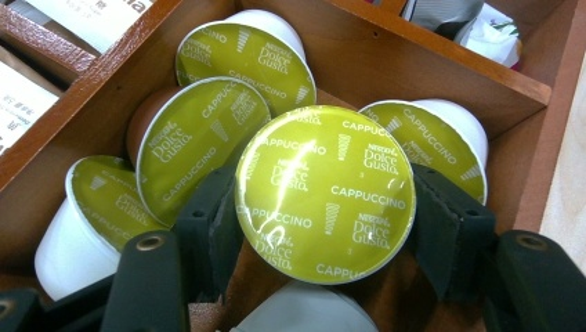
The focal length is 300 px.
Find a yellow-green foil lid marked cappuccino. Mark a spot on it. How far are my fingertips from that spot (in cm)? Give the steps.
Where the fingertips would meet: at (318, 186), depth ≈ 11.4 cm
Yellow-green foil lid marked cappuccino: at (326, 190), depth ≈ 7.9 cm
Forward = object depth − fingertip depth = 7.9 − 11.4 = -3.5 cm
Right of the fingertips ≈ -0.1 cm
Down from the fingertips ≈ -0.1 cm
Distance = √(forward² + right² + down²) = √((-3.5)² + (-0.1)² + (-0.1)²) = 3.5 cm
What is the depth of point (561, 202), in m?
0.137
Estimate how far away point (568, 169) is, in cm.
14.2
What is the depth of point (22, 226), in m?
0.082
